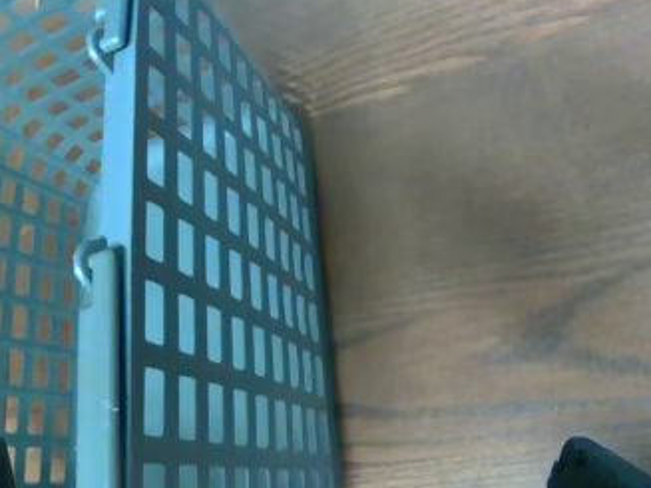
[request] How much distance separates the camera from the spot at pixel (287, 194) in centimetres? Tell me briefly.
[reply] The spot at pixel (287, 194) appears at a camera distance of 41.7cm.
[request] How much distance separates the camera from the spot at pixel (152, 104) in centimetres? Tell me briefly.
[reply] The spot at pixel (152, 104) appears at a camera distance of 30.2cm.
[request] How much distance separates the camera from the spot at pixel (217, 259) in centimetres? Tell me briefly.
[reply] The spot at pixel (217, 259) appears at a camera distance of 29.6cm.
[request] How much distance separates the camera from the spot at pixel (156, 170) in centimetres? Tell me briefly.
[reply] The spot at pixel (156, 170) appears at a camera distance of 28.4cm.
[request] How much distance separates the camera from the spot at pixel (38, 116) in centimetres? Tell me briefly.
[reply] The spot at pixel (38, 116) appears at a camera distance of 50.7cm.
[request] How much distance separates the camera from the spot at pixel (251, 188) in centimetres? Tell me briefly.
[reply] The spot at pixel (251, 188) appears at a camera distance of 35.8cm.
